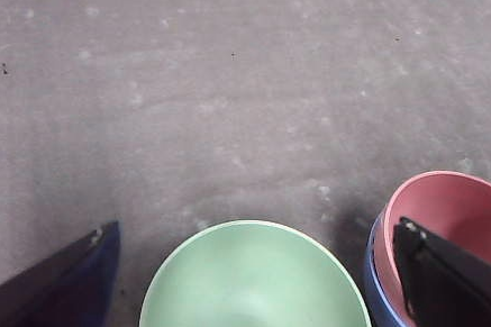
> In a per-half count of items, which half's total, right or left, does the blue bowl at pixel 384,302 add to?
right
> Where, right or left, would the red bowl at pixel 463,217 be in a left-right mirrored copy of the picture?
left
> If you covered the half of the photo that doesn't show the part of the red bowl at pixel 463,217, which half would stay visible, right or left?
right
